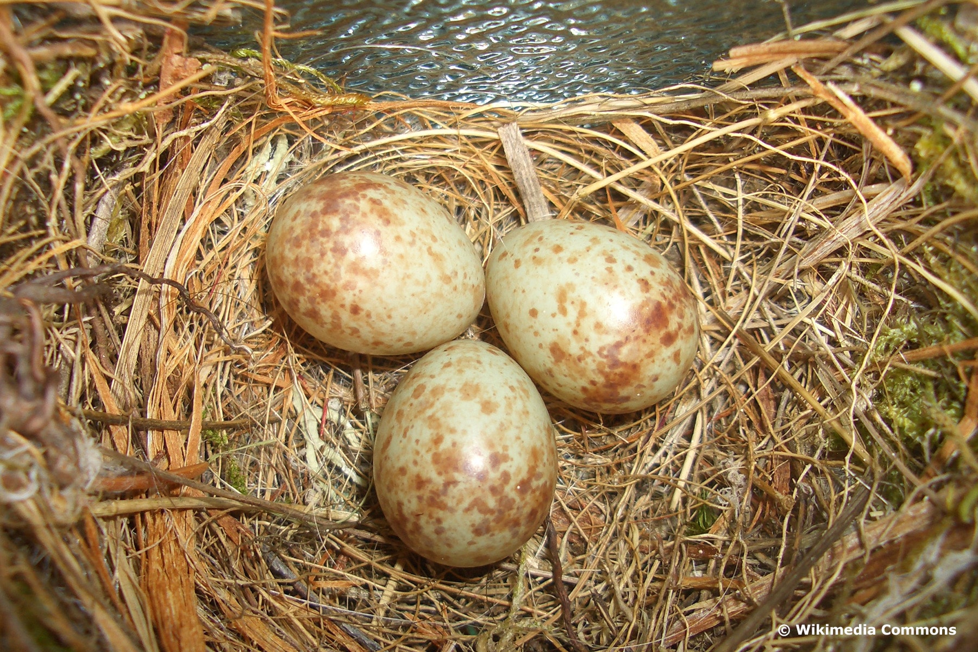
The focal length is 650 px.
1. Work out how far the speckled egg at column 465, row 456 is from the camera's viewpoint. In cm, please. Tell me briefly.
It's roughly 5.1 centimeters from the lens.
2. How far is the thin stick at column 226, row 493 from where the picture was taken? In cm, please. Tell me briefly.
Depth: 5.5 centimeters.
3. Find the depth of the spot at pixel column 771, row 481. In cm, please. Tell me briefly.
6.0 centimeters from the camera.
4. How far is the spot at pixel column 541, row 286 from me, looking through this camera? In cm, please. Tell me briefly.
It's about 5.6 centimeters away.
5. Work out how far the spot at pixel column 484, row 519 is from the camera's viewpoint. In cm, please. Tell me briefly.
I'd say 5.1 centimeters.
